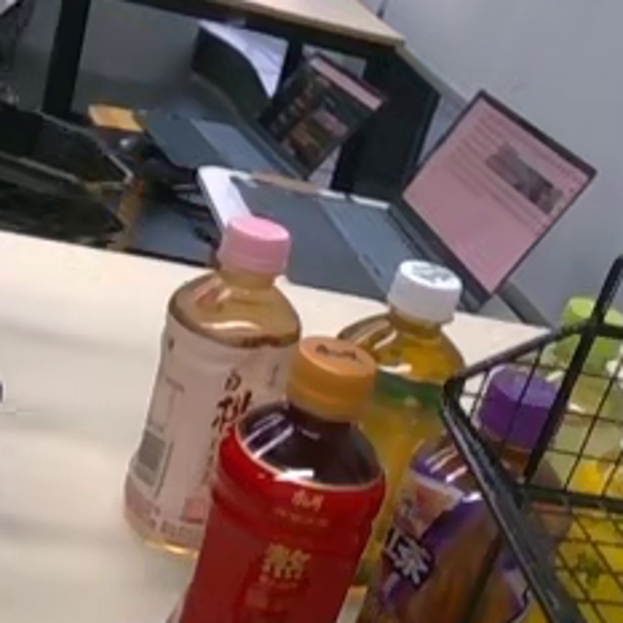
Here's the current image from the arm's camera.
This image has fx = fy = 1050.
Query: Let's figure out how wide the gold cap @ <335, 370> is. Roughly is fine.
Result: The gold cap @ <335, 370>: about 27 millimetres.
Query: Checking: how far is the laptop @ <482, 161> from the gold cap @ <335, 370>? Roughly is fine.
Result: Roughly 1096 millimetres in a straight line.
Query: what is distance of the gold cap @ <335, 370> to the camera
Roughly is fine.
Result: Looks like 357 millimetres.
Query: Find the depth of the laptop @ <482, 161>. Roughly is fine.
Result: It's roughly 1404 millimetres from the lens.
